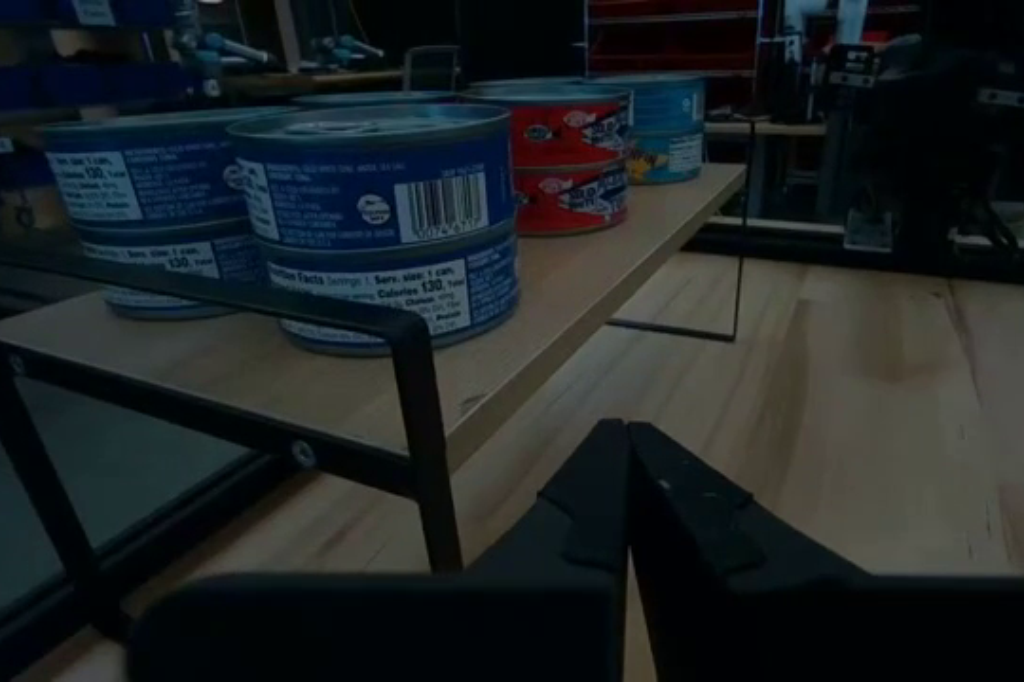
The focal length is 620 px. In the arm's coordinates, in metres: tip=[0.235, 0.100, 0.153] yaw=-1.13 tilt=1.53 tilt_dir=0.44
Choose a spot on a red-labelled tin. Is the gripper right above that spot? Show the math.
Red-labelled tin: pixel (571, 197)
Where the gripper would land: below the picture
Gap right in the picture: about -0.012 m
Gap up in the picture: about 0.199 m
Picture right, in the arm's axes = (cos(yaw), sin(yaw)) = (cos(-1.13), sin(-1.13)) = (0.427, -0.904)
Picture up, in the arm's axes = (-sin(yaw), cos(yaw)) = (0.904, 0.427)
Move = gap right * picture right + gap up * picture up = -0.012 * (0.427, -0.904) + 0.199 * (0.904, 0.427) = (0.175, 0.096) m
Target = tip + move = (0.235, 0.100) + (0.175, 0.096) = (0.410, 0.196) m
Distance to move = sqrt(0.175^2 + 0.096^2) = 0.200 m
Lined up (within 0.02 m)? 0.200 >= 0.02, so no
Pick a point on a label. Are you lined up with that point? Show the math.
Label: pixel (340, 199)
Where the gripper would land: below the picture
Gap right in the picture: about -0.072 m
Gap up in the picture: about 0.072 m
Picture right, in the arm's axes = (cos(yaw), sin(yaw)) = (cos(-1.13), sin(-1.13)) = (0.427, -0.904)
Picture up, in the arm's axes = (-sin(yaw), cos(yaw)) = (0.904, 0.427)
Move = gap right * picture right + gap up * picture up = -0.072 * (0.427, -0.904) + 0.072 * (0.904, 0.427) = (0.034, 0.096) m
Target = tip + move = (0.235, 0.100) + (0.034, 0.096) = (0.269, 0.196) m
Distance to move = sqrt(0.034^2 + 0.096^2) = 0.102 m
Lined up (within 0.02 m)? 0.102 >= 0.02, so no
